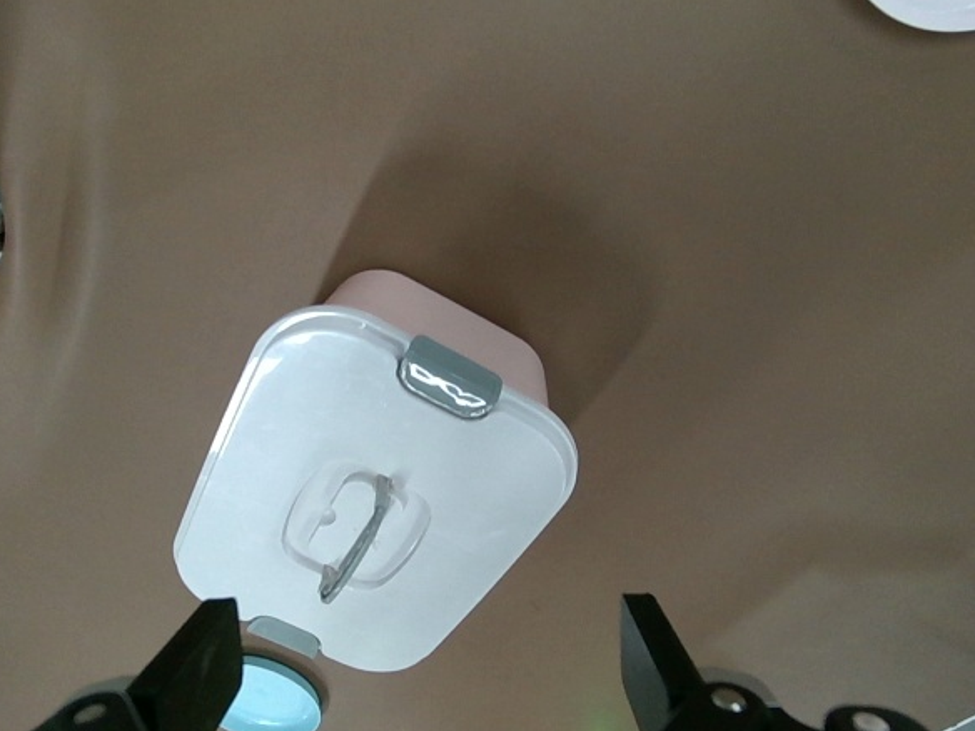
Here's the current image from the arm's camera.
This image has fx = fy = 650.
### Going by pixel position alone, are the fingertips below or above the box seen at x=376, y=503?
below

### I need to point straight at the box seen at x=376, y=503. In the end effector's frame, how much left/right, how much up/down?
left by 2.2 in and down by 2.7 in

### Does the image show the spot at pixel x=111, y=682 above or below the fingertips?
below

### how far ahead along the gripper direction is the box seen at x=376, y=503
11.6 in

